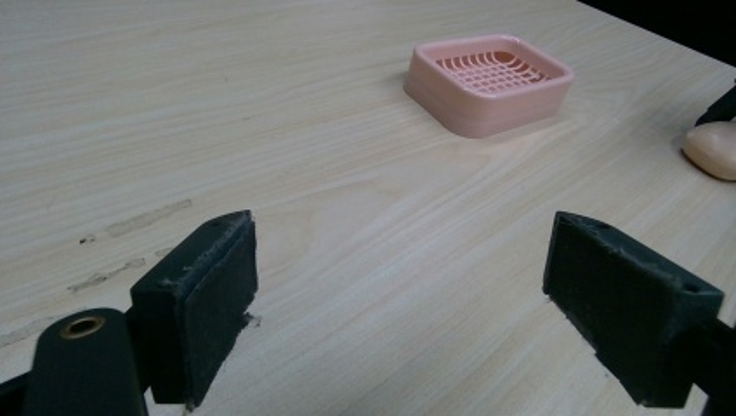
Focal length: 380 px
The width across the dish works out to 128mm.
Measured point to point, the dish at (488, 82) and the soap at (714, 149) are 178mm apart.
